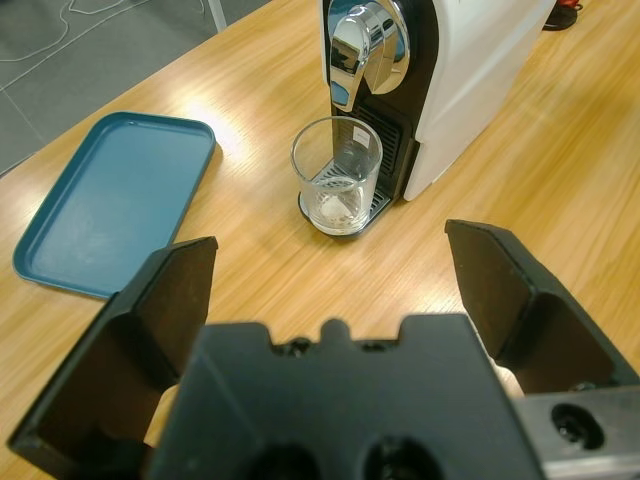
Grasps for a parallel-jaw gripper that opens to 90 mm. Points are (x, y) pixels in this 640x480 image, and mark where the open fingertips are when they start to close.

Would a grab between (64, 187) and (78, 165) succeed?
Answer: No

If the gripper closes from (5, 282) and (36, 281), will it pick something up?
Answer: No

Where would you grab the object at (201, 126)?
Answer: [[51, 183], [81, 187]]

